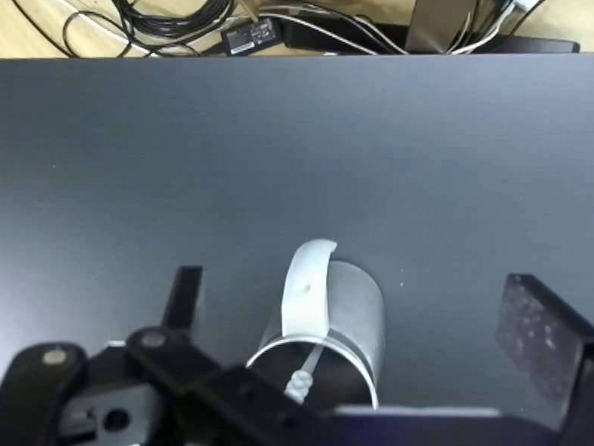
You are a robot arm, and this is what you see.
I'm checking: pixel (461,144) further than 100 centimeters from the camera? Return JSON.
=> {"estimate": false}
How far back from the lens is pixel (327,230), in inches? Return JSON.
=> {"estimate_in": 21.3}
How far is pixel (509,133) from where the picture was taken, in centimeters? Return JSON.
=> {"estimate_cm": 50.9}
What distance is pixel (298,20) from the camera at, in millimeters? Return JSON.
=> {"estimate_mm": 1212}
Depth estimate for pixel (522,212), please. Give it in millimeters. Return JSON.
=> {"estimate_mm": 514}
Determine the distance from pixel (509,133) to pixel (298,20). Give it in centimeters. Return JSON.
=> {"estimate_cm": 81.2}
